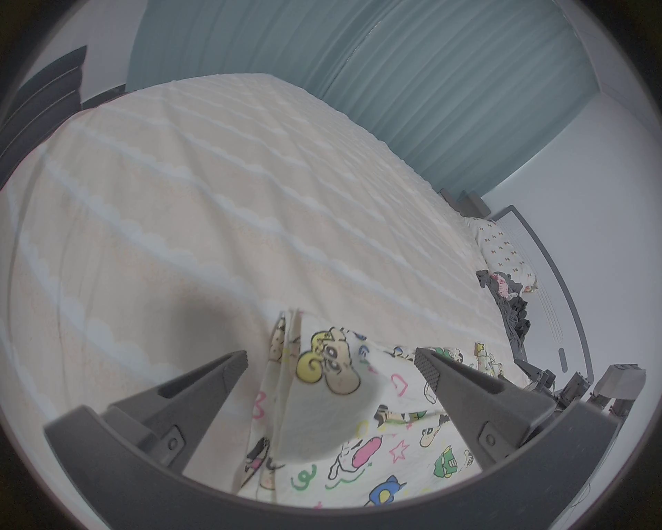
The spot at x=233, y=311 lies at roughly 0.12 m from the camera.
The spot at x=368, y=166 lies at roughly 0.46 m from the camera.
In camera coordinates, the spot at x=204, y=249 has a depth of 0.12 m.
